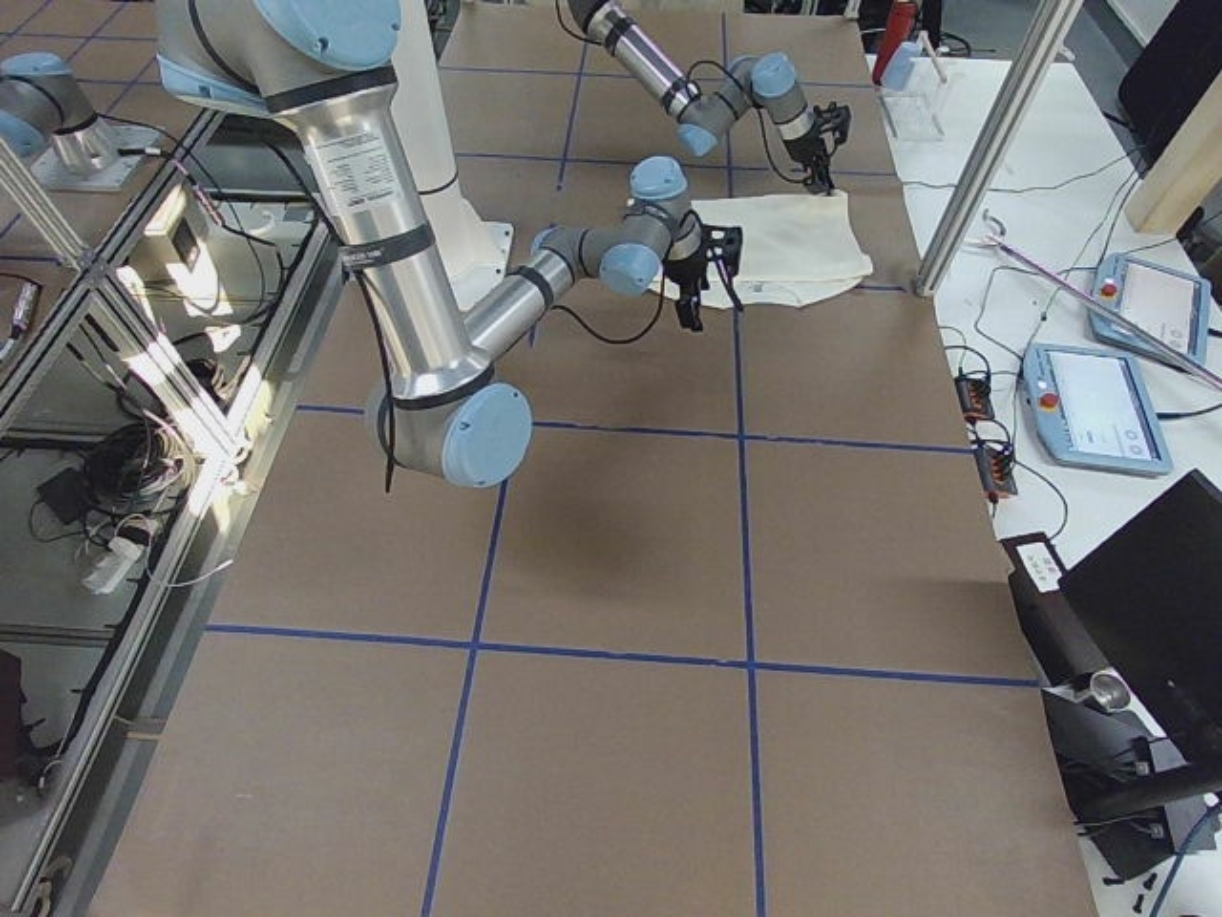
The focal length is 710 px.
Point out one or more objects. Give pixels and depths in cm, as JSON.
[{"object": "silver metal cylinder", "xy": [1106, 688], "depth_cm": 106.2}, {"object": "reacher grabber stick", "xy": [1060, 279], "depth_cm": 159.8}, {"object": "white power strip", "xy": [121, 556], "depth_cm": 184.4}, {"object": "red bottle", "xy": [896, 33], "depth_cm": 198.7}, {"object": "aluminium frame post", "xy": [997, 130], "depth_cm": 113.9}, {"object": "clear acrylic rack", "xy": [915, 111], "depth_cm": 198.1}]
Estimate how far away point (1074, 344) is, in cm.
150.7
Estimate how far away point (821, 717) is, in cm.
96.7
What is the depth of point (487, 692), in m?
0.985
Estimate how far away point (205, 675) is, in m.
0.994
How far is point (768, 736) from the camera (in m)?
0.954
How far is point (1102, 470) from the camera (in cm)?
131.0
